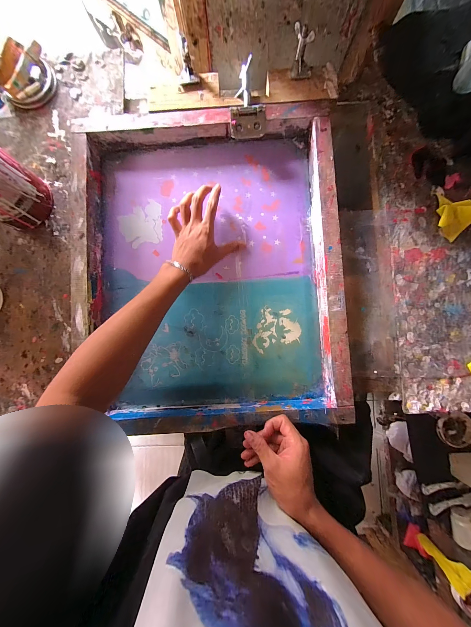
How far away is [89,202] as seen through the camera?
0.395 metres

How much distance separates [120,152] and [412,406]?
717mm

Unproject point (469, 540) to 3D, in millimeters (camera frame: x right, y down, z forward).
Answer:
(604, 587, 573)

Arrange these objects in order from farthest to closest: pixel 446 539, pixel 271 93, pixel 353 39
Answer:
pixel 446 539, pixel 353 39, pixel 271 93

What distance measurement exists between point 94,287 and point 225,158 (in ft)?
1.144

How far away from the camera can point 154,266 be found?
41.4 cm

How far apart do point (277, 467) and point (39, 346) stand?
46.6cm

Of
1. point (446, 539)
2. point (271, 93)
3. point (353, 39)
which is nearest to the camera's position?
point (271, 93)

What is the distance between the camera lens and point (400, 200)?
414 millimetres

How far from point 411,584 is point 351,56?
887mm

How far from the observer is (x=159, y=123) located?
39.1cm

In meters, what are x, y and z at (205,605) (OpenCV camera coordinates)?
(-0.023, 0.222, 0.168)

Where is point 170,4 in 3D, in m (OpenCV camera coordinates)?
(-0.131, -0.626, 0.449)

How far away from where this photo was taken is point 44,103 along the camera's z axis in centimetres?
43.6

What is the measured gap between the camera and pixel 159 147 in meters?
0.426

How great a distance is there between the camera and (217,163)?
0.430 meters

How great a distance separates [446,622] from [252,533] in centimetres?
22.6

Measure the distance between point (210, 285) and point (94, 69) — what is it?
488 millimetres

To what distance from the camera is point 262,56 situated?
465mm

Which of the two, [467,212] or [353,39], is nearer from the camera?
[467,212]

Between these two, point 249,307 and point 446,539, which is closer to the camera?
point 249,307

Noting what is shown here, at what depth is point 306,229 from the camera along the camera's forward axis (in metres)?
0.414
